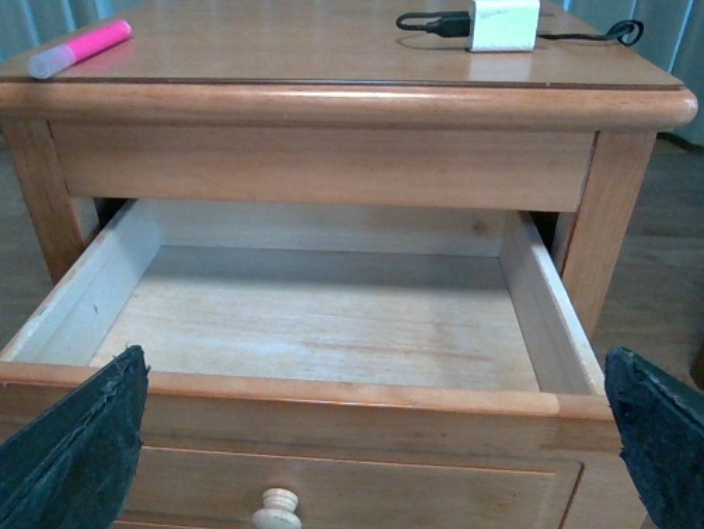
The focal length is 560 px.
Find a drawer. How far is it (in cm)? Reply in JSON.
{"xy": [380, 362], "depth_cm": 40.8}
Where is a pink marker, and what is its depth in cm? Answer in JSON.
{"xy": [46, 63], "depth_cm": 38.3}
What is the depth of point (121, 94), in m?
0.367
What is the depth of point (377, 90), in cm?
35.5
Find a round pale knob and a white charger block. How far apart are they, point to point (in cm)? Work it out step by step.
Round pale knob: pixel (274, 522), depth ≈ 27.1 cm
White charger block: pixel (505, 21), depth ≈ 40.9 cm
Offset across the image ≈ 33.7 cm
Depth offset = 40.9 − 27.1 = 13.8 cm
Total distance = √(offset across the image² + depth offset²) = √(33.7² + 13.8²) = 36.4 cm
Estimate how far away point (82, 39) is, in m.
0.427
